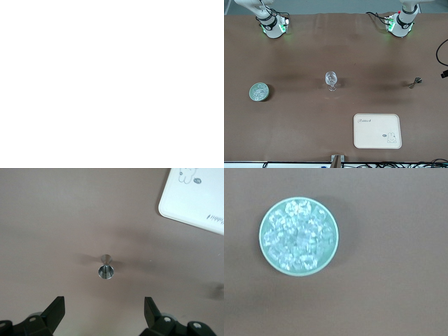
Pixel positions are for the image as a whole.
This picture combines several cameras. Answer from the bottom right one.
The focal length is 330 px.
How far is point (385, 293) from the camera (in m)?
0.627
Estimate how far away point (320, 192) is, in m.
0.598
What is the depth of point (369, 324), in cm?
63.5
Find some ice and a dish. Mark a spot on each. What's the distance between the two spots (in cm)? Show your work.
Ice: at (298, 236), depth ~ 57.6 cm
Dish: at (264, 251), depth ~ 56.4 cm
Offset across the image ~ 6.3 cm
Depth offset = 57.6 - 56.4 = 1.2 cm
Total distance = sqrt(offset across the image**2 + depth offset**2) = sqrt(6.3**2 + 1.2**2) = 6.4 cm
